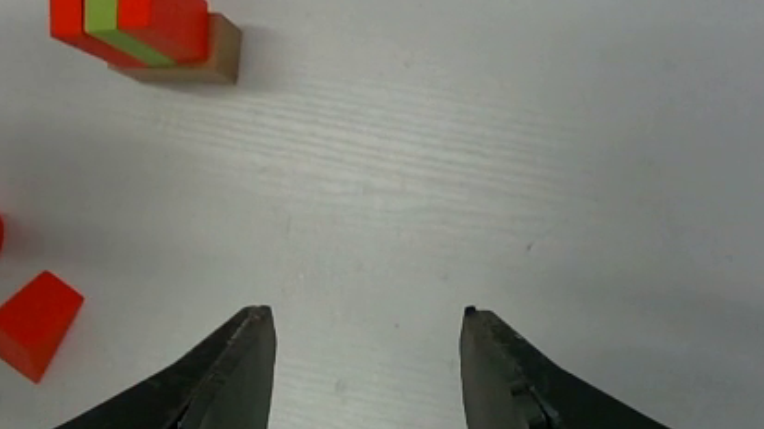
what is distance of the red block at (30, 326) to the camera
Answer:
I'd estimate 0.32 meters.
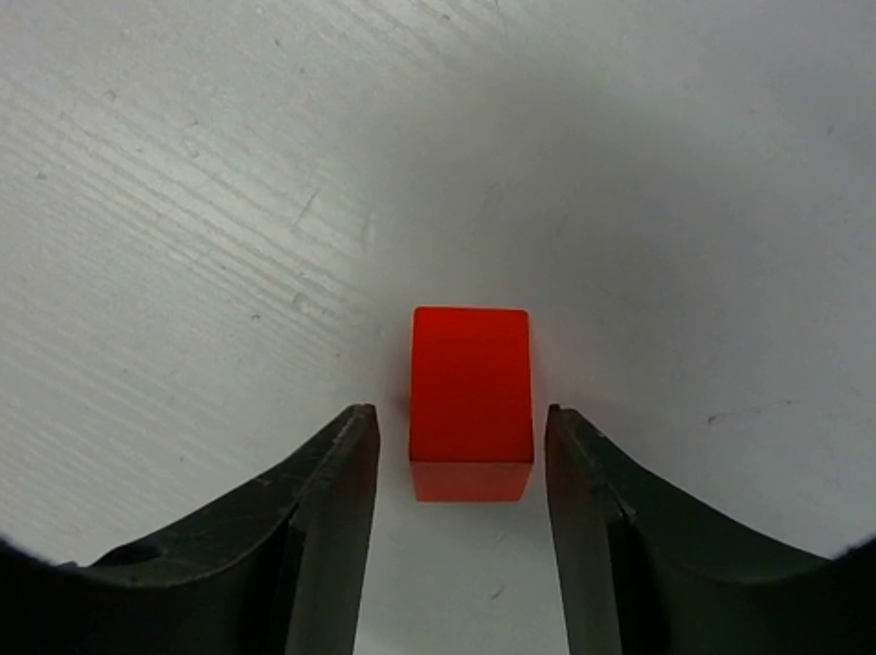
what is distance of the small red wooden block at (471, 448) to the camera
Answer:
I'd estimate 0.14 meters.
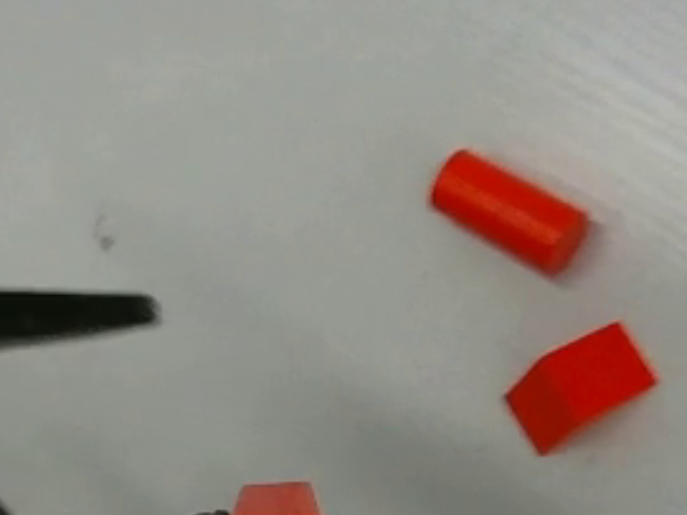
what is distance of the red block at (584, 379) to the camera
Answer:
I'd estimate 0.32 meters.
